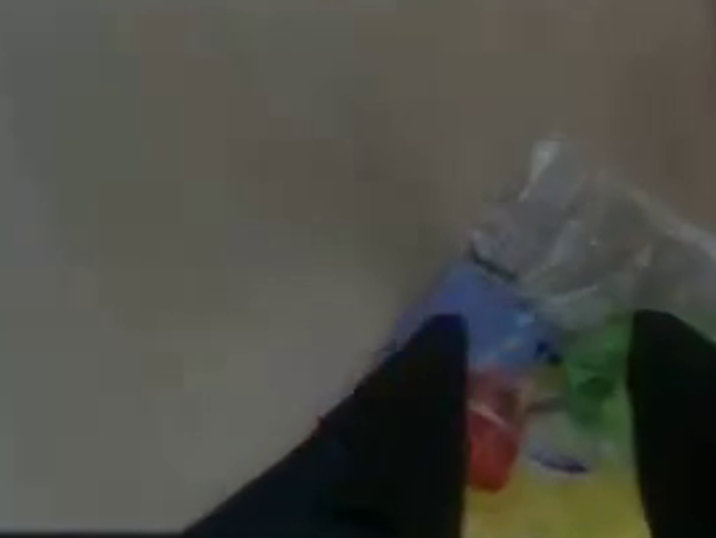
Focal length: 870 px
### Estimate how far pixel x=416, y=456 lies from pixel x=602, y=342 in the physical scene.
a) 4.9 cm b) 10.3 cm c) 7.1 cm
a

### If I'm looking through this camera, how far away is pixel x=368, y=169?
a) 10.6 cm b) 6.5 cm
a

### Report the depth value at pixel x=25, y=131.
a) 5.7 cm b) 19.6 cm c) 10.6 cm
c

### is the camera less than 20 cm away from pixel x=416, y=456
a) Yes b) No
a

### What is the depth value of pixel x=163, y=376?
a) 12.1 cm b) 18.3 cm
a

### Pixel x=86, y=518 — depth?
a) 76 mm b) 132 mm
b

